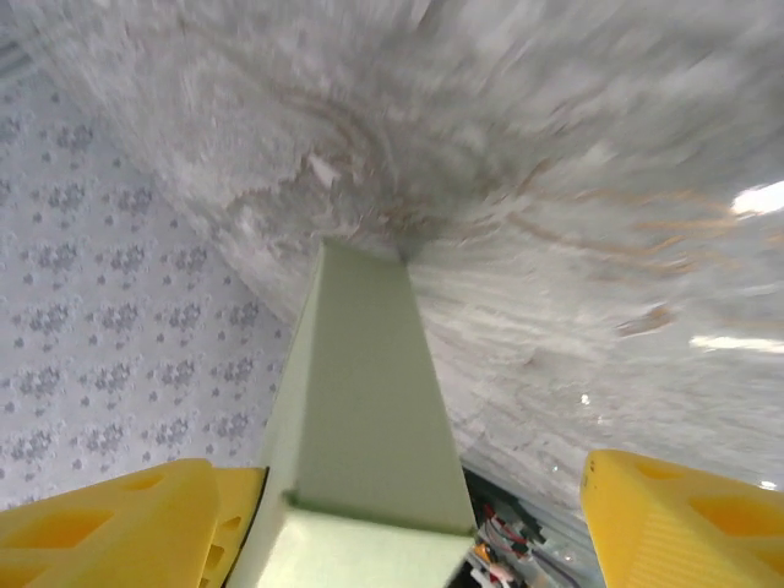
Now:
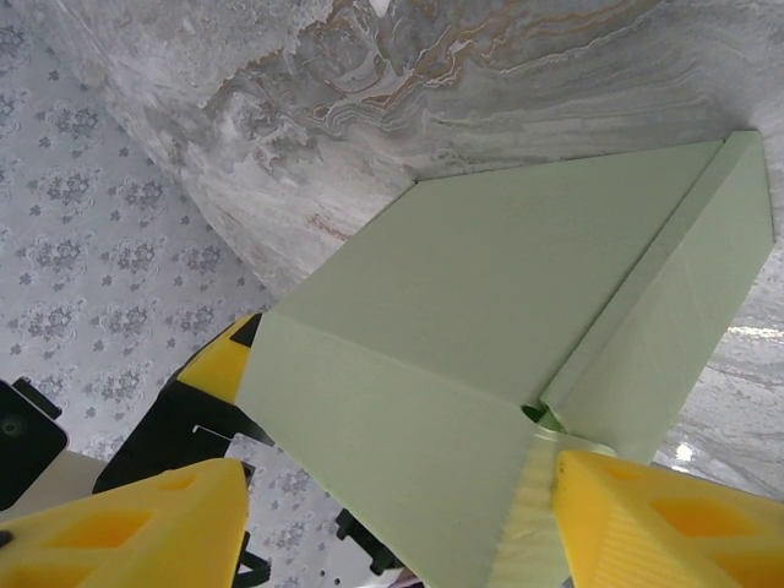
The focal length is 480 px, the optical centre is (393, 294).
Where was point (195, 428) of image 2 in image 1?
hidden
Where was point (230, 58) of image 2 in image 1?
[237, 184]
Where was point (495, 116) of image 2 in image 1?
[421, 268]
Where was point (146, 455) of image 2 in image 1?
moved
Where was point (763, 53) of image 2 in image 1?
[568, 276]
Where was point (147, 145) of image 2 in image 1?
[191, 221]
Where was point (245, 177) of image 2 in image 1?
[265, 261]
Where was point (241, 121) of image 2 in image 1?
[254, 225]
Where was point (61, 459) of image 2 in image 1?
moved
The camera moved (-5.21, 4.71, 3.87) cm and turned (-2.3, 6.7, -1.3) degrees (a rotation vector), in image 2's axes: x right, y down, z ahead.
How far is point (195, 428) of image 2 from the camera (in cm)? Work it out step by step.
Match in image 1: hidden, so can't triangulate
Depth by eye: about 24.9 cm
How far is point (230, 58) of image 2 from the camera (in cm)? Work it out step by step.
Match in image 1: (237, 184)
Lens distortion: small
Corrected for the turn = (237, 184) rotated by (2.3, -6.7, 1.3) degrees = (173, 153)
Shift in y = 153 - 58 = 95 px
Pixels from centre = 153 - 294 = -141 px
Depth = (focal length * move down - pixels from centre * move ahead) / shift = (480 * 4.71 - (-141) * 3.87) / 95 = (2260.8 - (-545.67)) / 95 = 2806.47 / 95 = 29.5 cm
